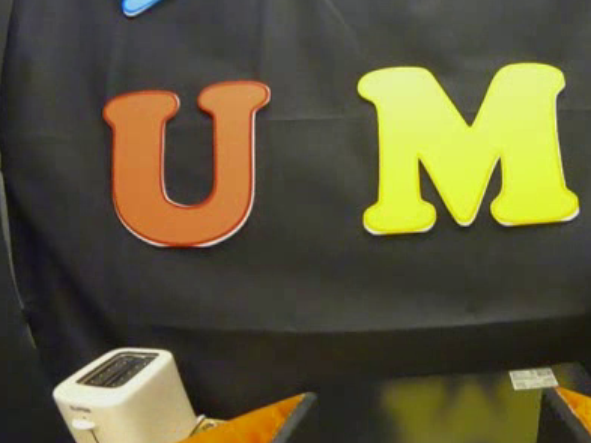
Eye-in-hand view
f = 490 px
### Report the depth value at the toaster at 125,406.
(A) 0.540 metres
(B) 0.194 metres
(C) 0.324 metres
(A)

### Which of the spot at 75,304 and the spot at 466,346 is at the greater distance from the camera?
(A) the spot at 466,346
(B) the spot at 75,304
(B)

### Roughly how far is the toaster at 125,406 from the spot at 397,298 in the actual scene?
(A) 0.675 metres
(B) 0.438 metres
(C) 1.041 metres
(B)

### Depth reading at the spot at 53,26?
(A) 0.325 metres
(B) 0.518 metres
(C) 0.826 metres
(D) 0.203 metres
(C)

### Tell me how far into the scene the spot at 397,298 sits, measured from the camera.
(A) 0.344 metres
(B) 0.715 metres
(B)

